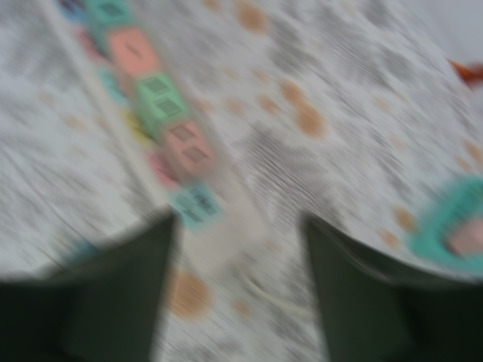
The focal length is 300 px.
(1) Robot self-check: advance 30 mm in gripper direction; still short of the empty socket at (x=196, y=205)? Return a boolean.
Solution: True
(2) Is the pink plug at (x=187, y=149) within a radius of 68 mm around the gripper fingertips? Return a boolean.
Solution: False
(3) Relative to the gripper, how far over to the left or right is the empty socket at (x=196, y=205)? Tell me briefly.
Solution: Just about 39 mm to the left.
